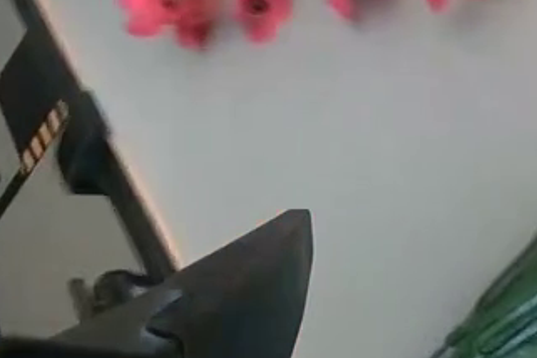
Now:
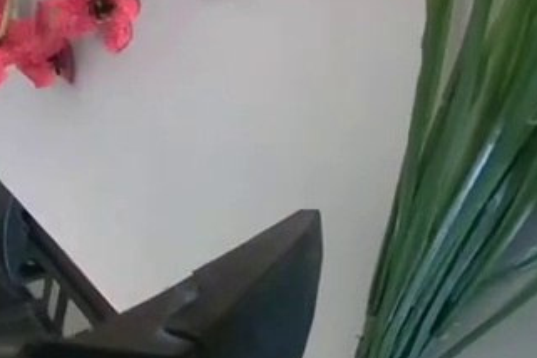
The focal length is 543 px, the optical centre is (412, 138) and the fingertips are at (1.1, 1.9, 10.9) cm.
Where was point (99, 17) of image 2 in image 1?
[252, 12]
